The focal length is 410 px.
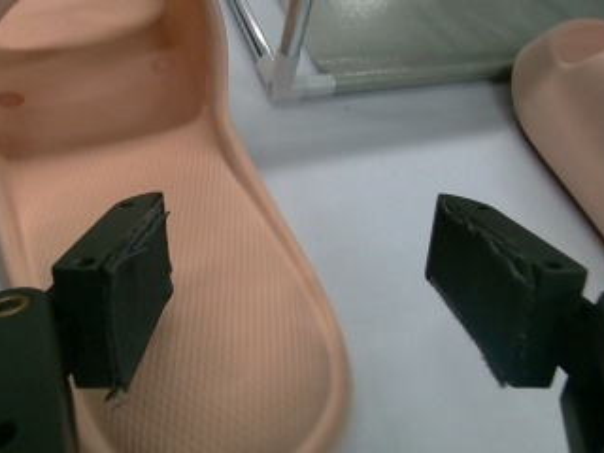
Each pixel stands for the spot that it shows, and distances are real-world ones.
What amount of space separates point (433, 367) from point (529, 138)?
15.0 cm

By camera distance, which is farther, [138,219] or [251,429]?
[251,429]

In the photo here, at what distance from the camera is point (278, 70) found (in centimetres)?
19.6

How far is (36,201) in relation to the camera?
149 millimetres

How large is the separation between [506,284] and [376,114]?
160 millimetres

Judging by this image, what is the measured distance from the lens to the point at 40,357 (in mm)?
56

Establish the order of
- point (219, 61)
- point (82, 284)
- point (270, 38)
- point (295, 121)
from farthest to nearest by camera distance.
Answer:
point (270, 38), point (295, 121), point (219, 61), point (82, 284)

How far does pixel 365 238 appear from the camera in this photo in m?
0.180

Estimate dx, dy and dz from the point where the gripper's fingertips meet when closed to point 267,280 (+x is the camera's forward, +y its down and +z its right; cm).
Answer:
(4.2, 1.4, -1.6)

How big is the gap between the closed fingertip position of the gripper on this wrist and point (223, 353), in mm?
51

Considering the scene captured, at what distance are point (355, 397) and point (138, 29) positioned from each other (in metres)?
0.182

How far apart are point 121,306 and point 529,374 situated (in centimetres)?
7.8

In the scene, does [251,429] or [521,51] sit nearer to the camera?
[251,429]

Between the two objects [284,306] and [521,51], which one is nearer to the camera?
[284,306]

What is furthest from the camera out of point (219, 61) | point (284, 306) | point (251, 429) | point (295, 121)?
point (295, 121)

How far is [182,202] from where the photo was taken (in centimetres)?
16.3

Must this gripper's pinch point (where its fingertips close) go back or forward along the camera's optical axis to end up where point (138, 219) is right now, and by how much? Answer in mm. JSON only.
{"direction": "back", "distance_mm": 25}

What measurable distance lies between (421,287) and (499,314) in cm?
9.0

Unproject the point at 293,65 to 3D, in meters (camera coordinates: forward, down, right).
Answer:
(0.195, -0.077, -0.004)

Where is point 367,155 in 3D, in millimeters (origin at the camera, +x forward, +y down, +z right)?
(207, -35, 32)

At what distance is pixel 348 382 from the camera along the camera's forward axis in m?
0.142

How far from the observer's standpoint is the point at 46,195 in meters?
0.151

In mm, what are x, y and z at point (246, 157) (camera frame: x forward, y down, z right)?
(179, -30, -25)

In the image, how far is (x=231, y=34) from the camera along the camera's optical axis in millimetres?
233

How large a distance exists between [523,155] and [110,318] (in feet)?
0.760

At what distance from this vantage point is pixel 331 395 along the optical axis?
0.449 feet

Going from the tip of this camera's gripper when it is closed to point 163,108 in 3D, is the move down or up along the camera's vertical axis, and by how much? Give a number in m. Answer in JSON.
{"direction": "up", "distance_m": 0.060}
